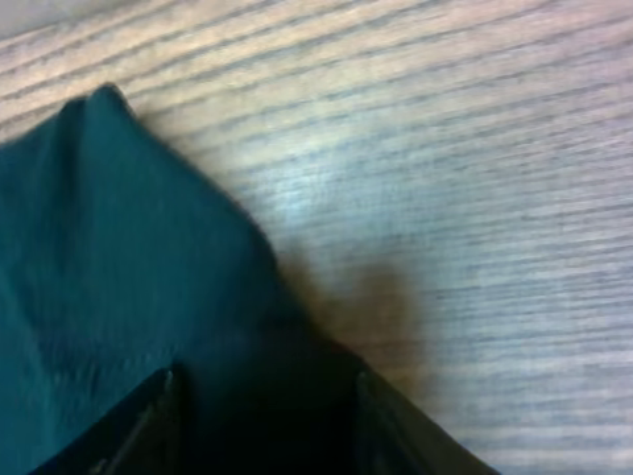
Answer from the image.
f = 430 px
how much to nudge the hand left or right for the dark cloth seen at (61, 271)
Left: 57 millimetres
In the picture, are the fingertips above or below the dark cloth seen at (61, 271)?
Below
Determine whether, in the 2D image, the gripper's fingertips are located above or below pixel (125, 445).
Above
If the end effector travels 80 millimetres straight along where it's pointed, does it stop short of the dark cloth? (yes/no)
No
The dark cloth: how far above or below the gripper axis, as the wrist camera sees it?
Up: 12 millimetres
